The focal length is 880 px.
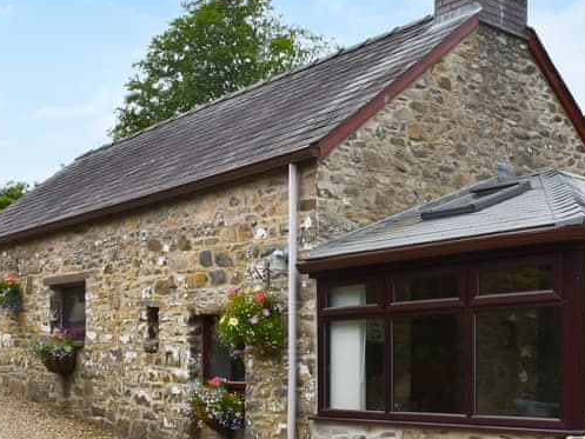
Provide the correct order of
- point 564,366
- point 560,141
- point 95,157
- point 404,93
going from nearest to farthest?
1. point 564,366
2. point 404,93
3. point 560,141
4. point 95,157

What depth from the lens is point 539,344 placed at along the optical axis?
7.36 meters

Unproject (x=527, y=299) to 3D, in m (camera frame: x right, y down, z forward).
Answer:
(1.94, 0.66, 7.38)

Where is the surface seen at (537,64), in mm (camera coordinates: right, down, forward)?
(3226, -2052, 11814)

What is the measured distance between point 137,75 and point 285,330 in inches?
1187

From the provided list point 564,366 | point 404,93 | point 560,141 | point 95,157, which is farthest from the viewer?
point 95,157

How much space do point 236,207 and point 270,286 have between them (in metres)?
1.12

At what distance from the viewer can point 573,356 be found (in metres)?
7.14

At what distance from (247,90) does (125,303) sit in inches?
171

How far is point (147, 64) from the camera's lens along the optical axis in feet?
123

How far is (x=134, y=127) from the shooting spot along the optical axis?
119 ft

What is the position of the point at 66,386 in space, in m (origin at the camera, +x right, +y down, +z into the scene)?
(-3.52, 2.61, 13.45)

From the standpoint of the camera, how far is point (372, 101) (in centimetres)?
958

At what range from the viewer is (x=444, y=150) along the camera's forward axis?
1043 cm

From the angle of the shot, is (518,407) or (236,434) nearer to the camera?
(518,407)

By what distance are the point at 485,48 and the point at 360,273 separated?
4012mm

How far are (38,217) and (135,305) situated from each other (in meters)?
4.06

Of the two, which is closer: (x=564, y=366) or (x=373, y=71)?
(x=564, y=366)

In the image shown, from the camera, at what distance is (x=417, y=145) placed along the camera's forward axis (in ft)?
33.3

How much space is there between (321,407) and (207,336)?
8.06 feet

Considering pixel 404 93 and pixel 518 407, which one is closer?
pixel 518 407

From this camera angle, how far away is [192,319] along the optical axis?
10.7 meters

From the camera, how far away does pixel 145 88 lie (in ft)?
121
